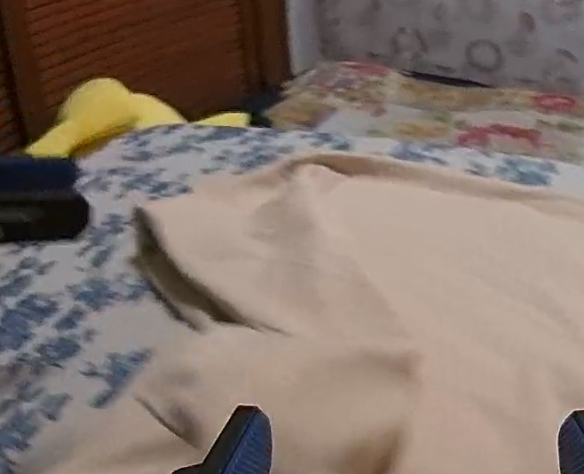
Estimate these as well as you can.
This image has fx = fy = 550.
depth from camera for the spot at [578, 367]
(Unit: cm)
Its depth is about 21.4 centimeters.
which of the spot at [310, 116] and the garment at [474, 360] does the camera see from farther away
The spot at [310, 116] is farther.
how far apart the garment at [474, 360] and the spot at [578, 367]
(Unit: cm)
About 4.8 centimeters, straight-line.
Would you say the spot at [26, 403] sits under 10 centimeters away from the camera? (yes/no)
no
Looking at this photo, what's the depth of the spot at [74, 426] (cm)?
Estimated at 24.5 centimeters.
